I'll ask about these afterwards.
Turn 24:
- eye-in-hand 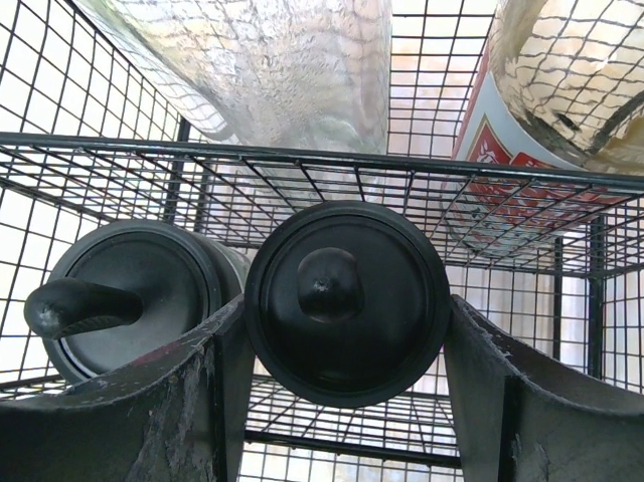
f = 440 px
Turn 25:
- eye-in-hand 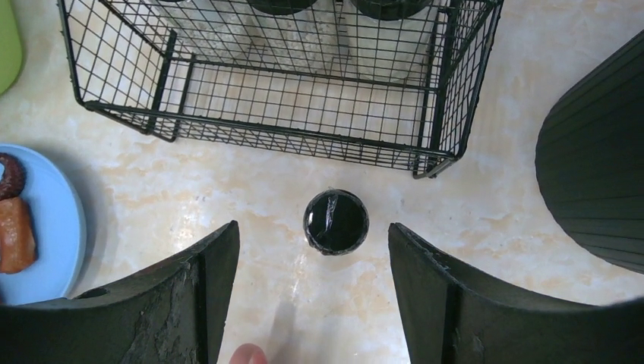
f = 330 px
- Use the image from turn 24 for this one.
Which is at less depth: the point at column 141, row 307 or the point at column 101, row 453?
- Should be the point at column 101, row 453.
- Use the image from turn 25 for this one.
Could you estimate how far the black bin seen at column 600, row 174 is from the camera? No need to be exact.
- Somewhere near 210 mm.
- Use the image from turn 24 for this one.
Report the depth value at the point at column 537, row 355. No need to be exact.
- Roughly 90 mm from the viewpoint.
